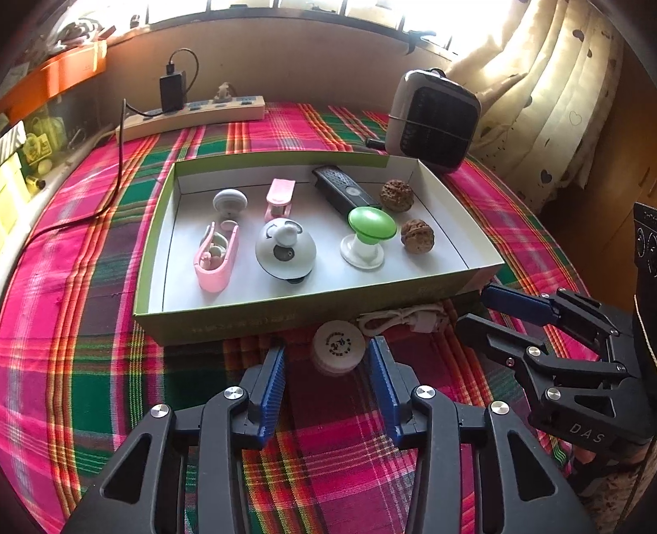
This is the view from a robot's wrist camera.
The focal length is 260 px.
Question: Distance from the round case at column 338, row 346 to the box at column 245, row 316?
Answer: About 47mm.

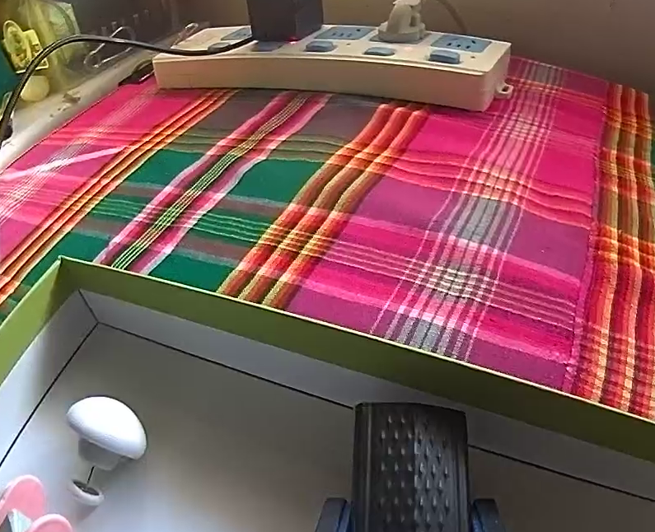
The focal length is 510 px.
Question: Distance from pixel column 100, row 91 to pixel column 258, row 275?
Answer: About 361mm.

